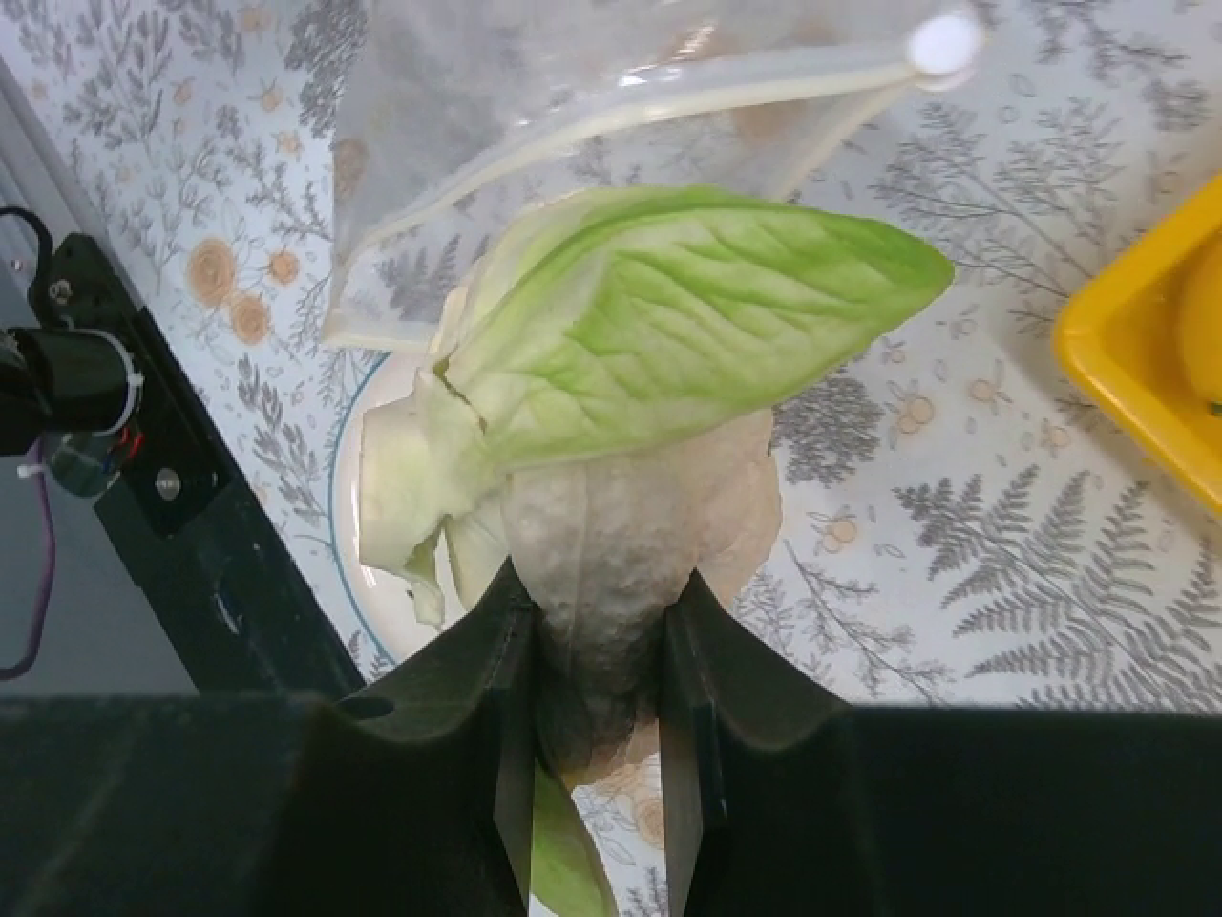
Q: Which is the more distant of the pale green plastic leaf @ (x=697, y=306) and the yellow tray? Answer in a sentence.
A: Of the pair the pale green plastic leaf @ (x=697, y=306) and the yellow tray, the one farther out is the yellow tray.
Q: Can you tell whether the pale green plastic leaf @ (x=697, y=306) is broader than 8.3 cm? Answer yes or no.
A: no
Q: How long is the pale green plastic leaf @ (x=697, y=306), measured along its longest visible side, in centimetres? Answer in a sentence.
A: The length of the pale green plastic leaf @ (x=697, y=306) is about 5.9 cm.
